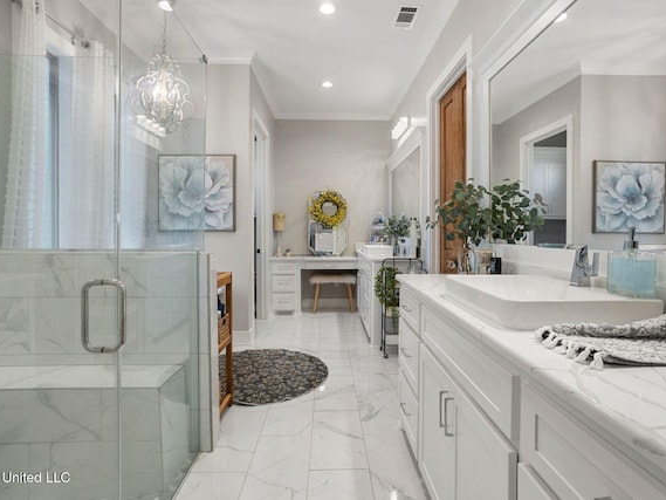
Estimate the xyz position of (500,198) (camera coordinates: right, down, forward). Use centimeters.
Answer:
(87, -27, 195)

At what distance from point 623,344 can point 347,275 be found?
15.0 ft

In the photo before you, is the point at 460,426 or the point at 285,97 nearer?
the point at 460,426

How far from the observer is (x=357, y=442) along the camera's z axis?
6.87 feet

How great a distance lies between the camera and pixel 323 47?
358cm

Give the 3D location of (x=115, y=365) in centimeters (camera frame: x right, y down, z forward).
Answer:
(-87, 47, 155)

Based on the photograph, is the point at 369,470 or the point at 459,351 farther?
the point at 369,470

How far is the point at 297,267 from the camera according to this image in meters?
5.11

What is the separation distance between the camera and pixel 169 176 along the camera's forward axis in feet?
6.40

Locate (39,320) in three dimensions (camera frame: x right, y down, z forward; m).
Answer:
(-1.21, 0.29, 1.60)

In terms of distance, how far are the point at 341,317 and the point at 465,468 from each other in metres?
4.00

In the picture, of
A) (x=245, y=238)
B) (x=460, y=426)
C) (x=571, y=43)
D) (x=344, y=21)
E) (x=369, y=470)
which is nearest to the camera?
(x=460, y=426)

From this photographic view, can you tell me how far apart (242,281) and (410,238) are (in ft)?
5.88

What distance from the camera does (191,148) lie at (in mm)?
2089

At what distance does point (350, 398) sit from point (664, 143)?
7.29ft

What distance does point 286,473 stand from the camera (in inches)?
72.0

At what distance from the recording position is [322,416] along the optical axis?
7.82 ft

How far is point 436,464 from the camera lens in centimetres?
141

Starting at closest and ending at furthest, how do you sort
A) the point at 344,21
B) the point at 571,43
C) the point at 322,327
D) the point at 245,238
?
1. the point at 571,43
2. the point at 344,21
3. the point at 245,238
4. the point at 322,327

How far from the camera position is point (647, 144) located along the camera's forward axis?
42.6 inches

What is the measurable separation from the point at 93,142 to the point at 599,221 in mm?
2068

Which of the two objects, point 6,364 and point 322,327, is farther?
point 322,327

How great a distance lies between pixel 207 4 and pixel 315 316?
3.62 meters
